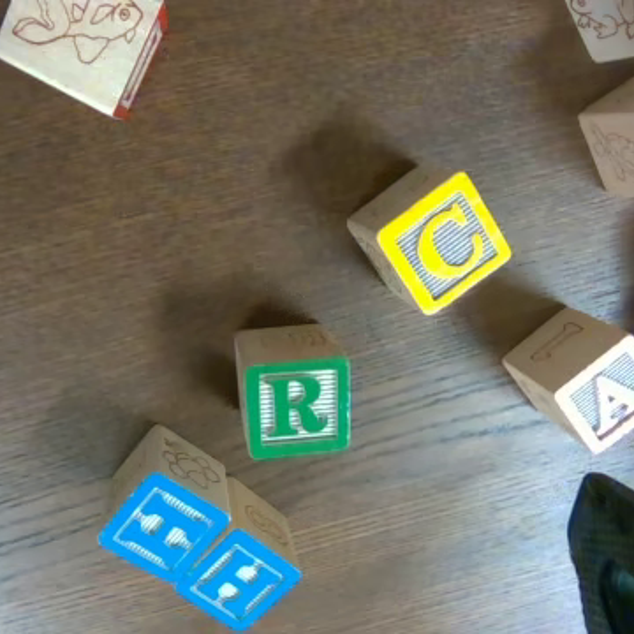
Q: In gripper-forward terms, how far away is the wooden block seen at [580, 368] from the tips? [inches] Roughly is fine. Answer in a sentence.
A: Only counting the approach direction, the wooden block seen at [580, 368] is forward of the fingertip plane by 3 inches.
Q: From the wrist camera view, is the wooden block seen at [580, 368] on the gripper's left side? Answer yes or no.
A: No
